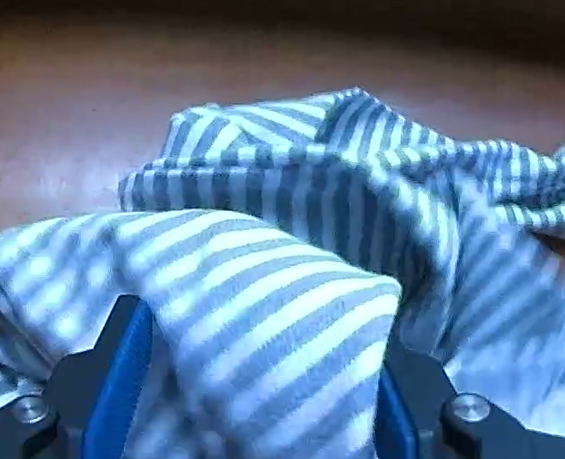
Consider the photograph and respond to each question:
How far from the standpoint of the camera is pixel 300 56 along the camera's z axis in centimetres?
28.3

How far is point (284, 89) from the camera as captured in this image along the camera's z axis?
0.270 m

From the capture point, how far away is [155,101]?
0.810 feet

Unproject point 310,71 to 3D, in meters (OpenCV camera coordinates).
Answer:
(0.016, -0.086, 0.280)

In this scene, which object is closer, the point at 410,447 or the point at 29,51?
the point at 410,447

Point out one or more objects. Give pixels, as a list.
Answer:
- striped garment (307, 267)

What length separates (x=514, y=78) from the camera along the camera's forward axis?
12.95 inches

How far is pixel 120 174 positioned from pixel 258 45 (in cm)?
11.1

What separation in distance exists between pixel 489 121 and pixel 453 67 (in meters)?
0.044

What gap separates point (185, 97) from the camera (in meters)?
0.252

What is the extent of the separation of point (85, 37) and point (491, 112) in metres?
0.243

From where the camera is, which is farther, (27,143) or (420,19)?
(420,19)

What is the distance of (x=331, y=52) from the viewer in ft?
0.954

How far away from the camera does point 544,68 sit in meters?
0.345

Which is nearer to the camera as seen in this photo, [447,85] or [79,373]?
[79,373]

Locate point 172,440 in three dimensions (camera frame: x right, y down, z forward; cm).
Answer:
(-3.0, 5.9, 13.7)

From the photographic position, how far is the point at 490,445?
0.246ft
